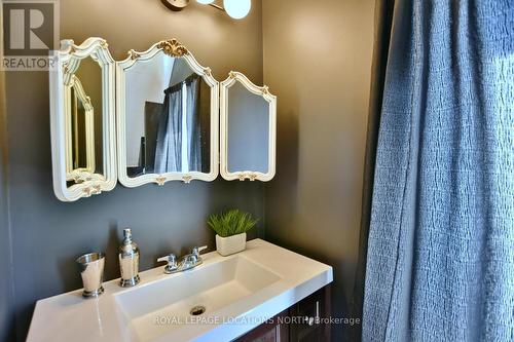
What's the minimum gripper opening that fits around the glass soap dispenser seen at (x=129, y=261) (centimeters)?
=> Something like 5.5 cm.
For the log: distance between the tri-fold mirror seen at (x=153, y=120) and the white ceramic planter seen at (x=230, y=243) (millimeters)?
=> That's roughly 508 mm.
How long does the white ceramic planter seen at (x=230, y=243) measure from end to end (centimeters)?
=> It comes to about 11.2 cm.
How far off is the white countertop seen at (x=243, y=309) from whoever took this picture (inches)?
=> It's roughly 30.5 in from the lens.
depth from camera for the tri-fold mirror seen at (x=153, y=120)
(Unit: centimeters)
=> It's about 95.0 cm away.
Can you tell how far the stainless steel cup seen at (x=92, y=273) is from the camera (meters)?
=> Its depth is about 0.826 m.
